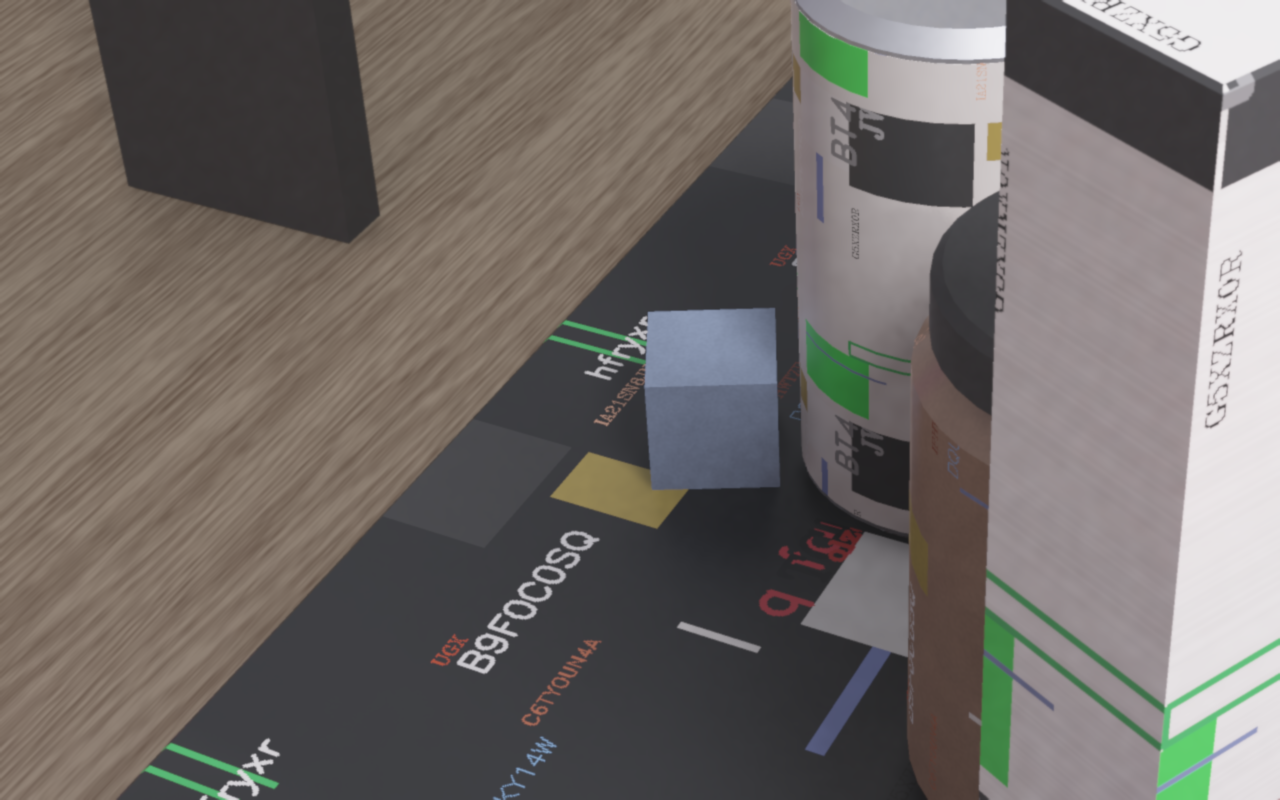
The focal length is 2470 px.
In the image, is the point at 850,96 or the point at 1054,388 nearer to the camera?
the point at 1054,388

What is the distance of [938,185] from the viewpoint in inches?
18.25

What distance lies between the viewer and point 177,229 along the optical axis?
222.4cm

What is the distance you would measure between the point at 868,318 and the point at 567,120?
1.870 metres

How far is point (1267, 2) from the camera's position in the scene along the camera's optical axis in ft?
0.932

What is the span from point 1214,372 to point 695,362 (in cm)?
24.4

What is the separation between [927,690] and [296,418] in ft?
5.188

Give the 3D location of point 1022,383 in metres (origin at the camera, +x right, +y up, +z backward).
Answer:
(0.050, 0.002, -0.323)

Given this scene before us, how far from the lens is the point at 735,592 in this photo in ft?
1.683

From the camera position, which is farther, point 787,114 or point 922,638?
point 787,114

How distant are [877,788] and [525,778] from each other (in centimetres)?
6.7

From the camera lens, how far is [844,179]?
474 millimetres

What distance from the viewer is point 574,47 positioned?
96.58 inches

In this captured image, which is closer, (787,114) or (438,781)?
(438,781)

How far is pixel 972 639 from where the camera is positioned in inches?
16.41

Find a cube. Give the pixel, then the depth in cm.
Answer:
(712, 399), 52.6 cm

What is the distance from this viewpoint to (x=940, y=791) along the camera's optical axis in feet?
1.468

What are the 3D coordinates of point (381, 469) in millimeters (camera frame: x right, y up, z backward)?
(-201, -54, -1926)
